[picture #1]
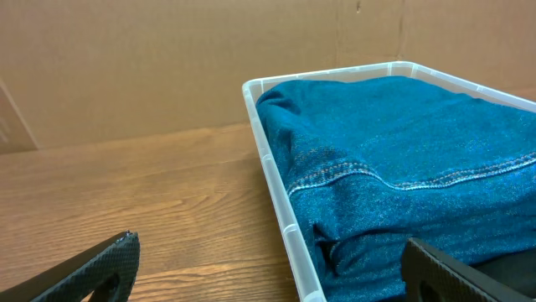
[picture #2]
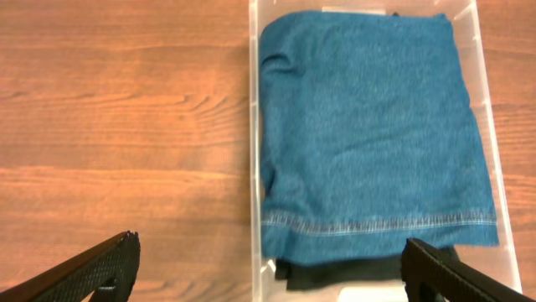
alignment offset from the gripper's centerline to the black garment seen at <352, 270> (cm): 10 to the right; 19 down
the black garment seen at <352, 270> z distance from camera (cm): 32
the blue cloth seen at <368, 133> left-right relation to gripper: right
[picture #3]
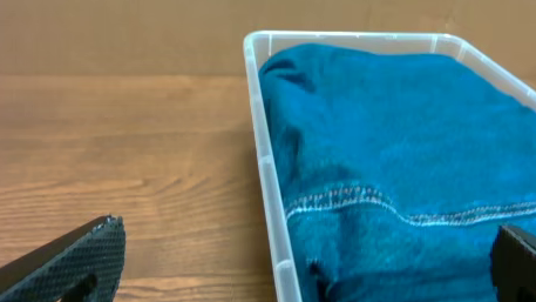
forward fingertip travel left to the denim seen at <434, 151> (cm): 18
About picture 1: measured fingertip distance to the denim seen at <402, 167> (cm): 16
